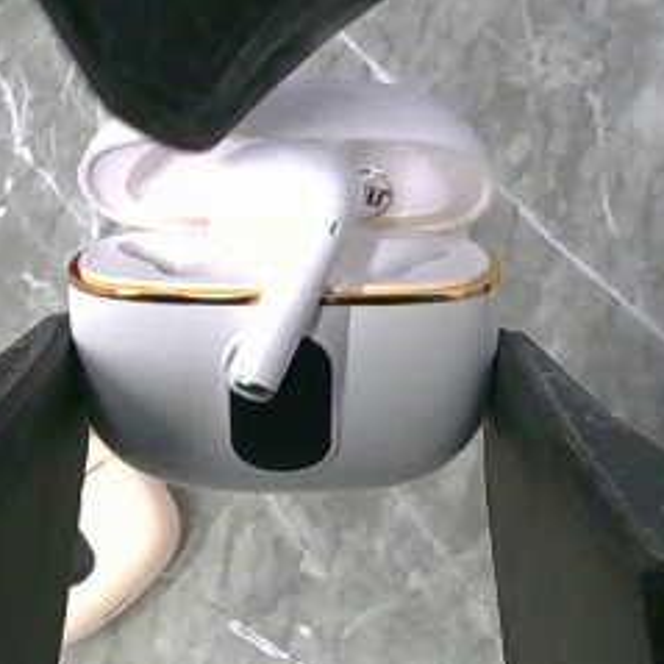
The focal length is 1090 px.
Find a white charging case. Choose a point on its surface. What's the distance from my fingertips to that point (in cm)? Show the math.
Where the fingertips would meet: at (297, 353), depth: about 14.9 cm
White charging case: at (287, 384), depth: about 12.9 cm
Forward = object depth - fingertip depth = 12.9 - 14.9 = -2.0 cm
Right of the fingertips: about 0.0 cm
Down from the fingertips: about 0.1 cm
Total distance = sqrt(forward^2 + right^2 + down^2) = sqrt((-2.0)^2 + 0.0^2 + 0.1^2) = 2.0 cm
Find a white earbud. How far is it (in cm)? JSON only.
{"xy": [290, 279], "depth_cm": 12.5}
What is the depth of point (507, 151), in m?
0.32
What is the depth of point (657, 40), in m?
0.32
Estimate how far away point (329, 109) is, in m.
0.14
